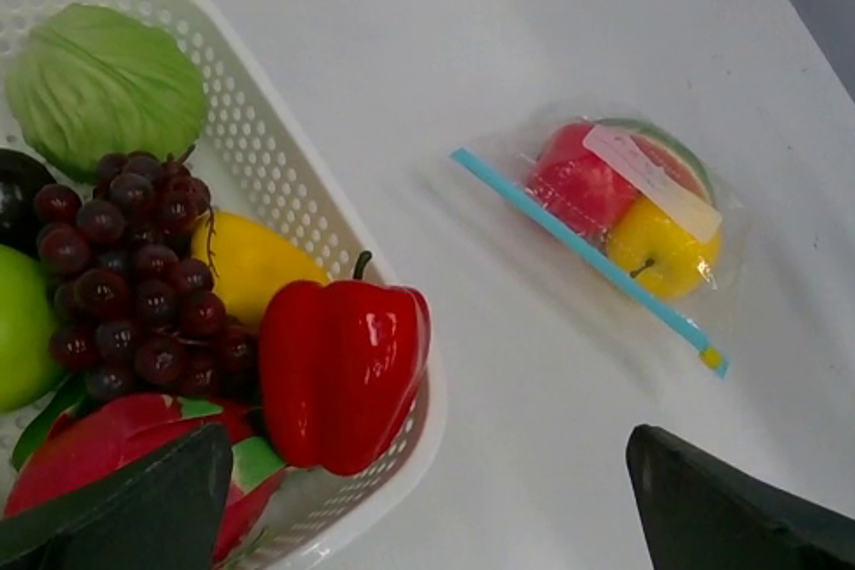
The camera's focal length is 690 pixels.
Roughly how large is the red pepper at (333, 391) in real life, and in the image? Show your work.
Real size ≈ 9.9 cm
Edges: (319, 465), (359, 257)
Size in pixels = √((359 - 319)² + (465 - 257)²) = 212 px
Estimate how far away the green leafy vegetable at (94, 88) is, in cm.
36.4
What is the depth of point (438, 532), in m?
0.410
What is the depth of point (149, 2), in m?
0.396
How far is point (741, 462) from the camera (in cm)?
50.3
